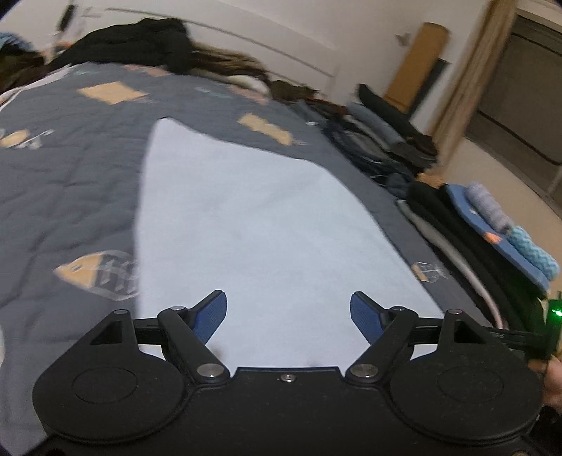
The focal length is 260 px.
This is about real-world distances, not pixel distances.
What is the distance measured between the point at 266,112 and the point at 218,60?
1.650 ft

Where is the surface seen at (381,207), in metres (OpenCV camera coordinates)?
(0.254, -0.063, 0.682)

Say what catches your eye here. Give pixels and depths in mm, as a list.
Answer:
- white towel [253, 225]: 344 mm

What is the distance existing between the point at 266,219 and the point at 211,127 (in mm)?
387

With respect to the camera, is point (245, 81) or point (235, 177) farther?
point (245, 81)

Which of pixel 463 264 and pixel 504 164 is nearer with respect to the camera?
pixel 463 264

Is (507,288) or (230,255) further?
(507,288)

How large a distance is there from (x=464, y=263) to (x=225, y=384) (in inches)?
26.17

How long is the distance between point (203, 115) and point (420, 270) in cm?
69.0

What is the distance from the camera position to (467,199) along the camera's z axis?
0.576m

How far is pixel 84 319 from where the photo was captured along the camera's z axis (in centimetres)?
15.7

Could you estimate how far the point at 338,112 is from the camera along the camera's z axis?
3.857 ft

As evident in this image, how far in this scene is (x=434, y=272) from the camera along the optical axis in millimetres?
513

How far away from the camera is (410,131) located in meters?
0.784

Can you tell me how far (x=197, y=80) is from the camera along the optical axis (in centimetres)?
102.5

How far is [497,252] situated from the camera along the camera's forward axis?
0.469m

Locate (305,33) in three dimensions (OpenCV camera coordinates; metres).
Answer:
(0.119, -1.398, 1.463)

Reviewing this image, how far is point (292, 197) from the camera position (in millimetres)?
461
